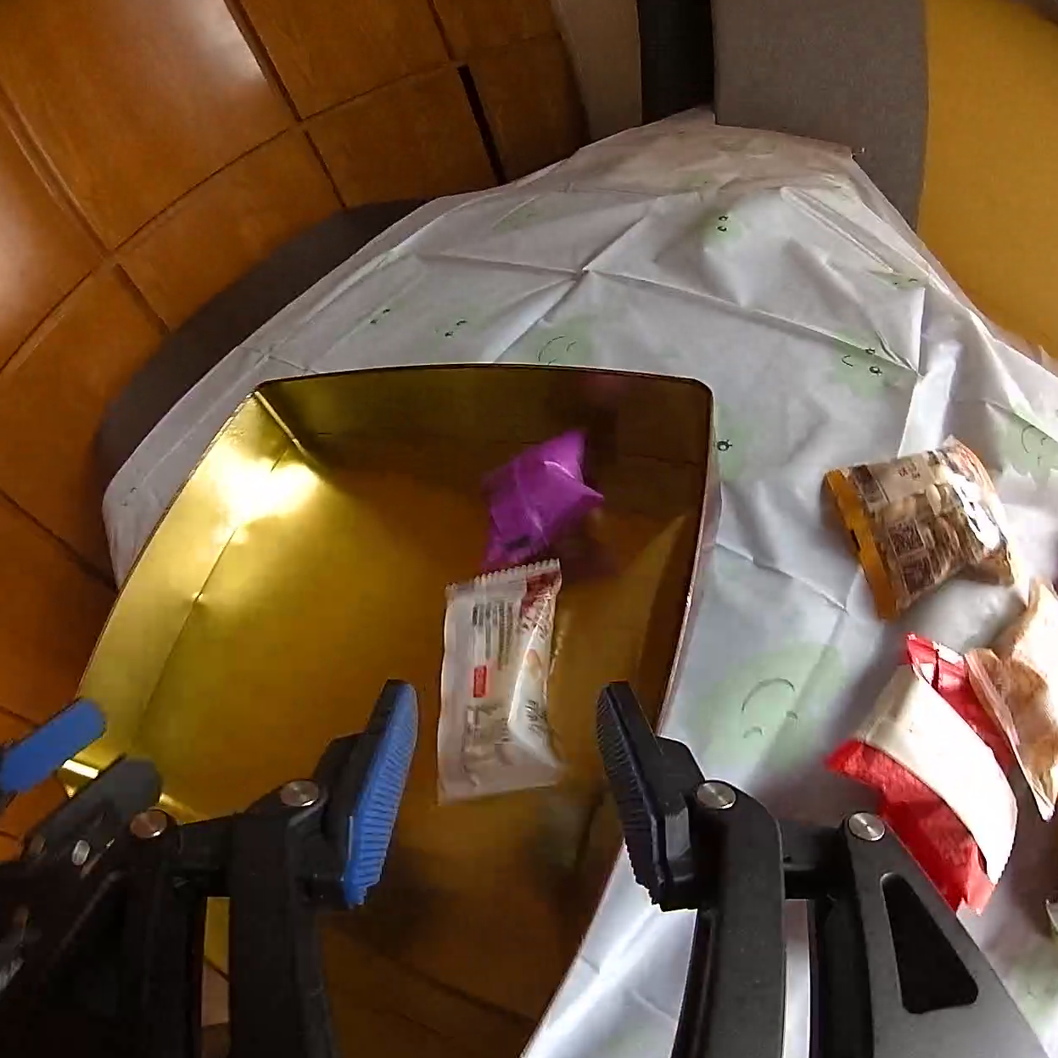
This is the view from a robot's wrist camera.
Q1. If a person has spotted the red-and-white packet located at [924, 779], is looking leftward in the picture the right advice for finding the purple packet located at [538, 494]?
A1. Yes

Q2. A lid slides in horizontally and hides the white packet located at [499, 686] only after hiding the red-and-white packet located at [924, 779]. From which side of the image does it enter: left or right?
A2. Right

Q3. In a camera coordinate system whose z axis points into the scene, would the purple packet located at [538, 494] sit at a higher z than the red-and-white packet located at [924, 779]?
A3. Yes

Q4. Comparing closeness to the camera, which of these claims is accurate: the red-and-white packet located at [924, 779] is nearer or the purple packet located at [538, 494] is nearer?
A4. The red-and-white packet is nearer

